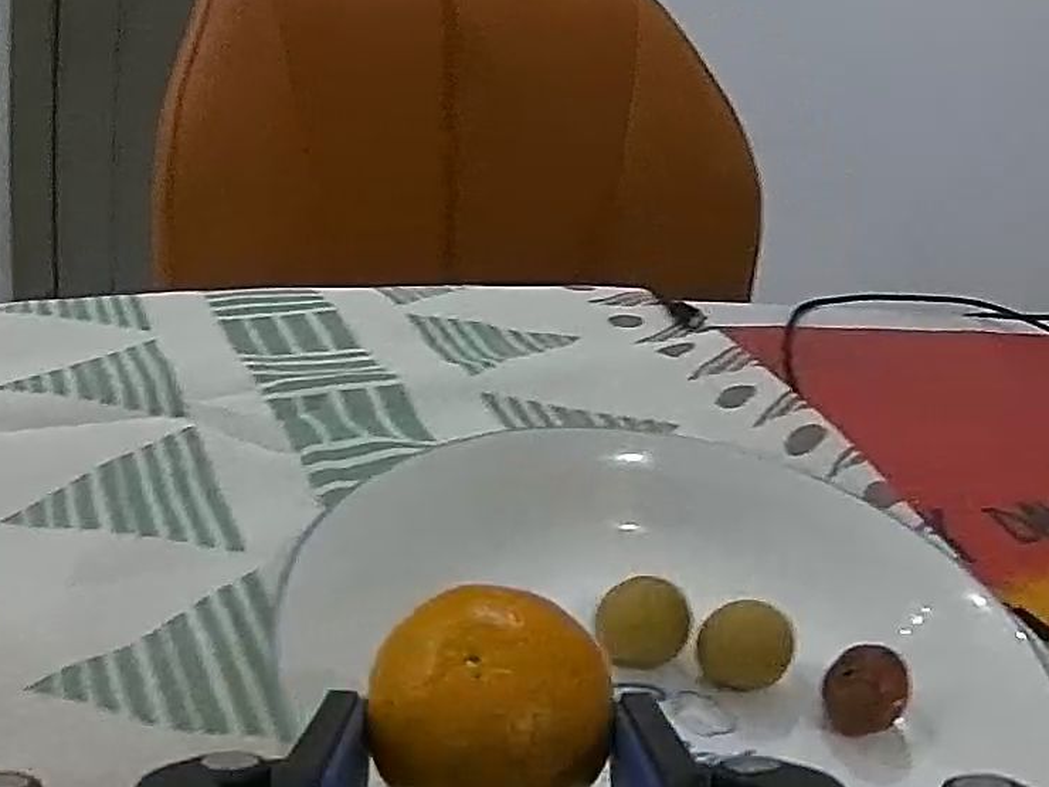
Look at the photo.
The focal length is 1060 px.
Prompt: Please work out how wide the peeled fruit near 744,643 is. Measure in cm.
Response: 2.7 cm.

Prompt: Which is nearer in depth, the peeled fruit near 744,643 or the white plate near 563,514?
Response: The peeled fruit.

